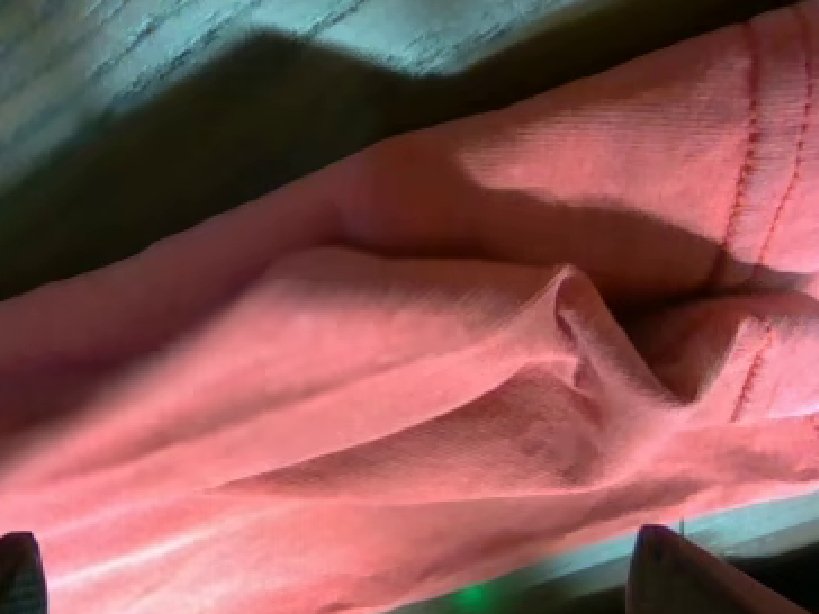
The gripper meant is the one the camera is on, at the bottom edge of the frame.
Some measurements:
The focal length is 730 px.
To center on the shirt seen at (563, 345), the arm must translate right.
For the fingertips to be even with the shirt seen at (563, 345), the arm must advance 3.8 centimeters.
